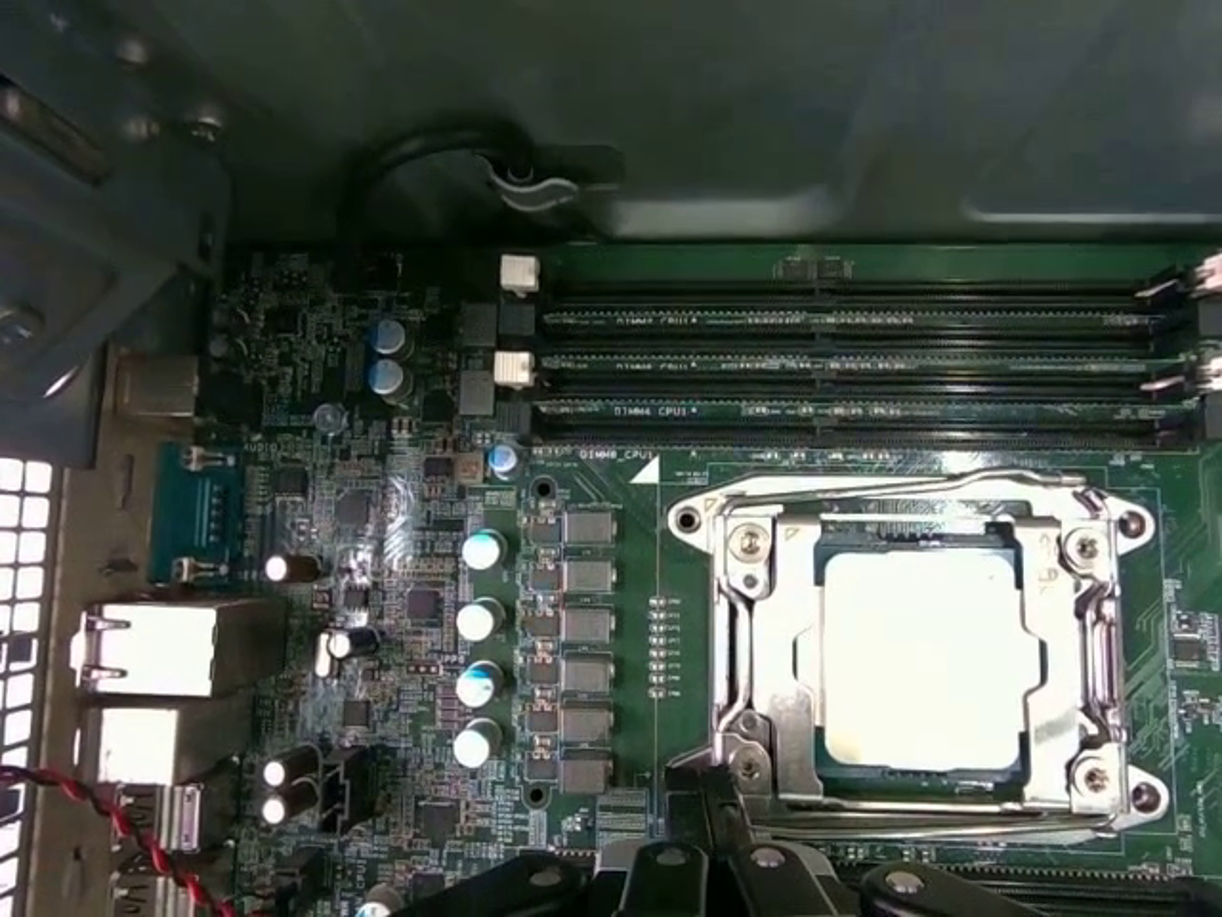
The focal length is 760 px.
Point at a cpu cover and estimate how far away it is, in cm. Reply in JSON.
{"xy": [930, 660], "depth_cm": 15.1}
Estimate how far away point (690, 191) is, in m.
0.16
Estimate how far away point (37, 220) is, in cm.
10.1
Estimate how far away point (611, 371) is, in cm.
16.8
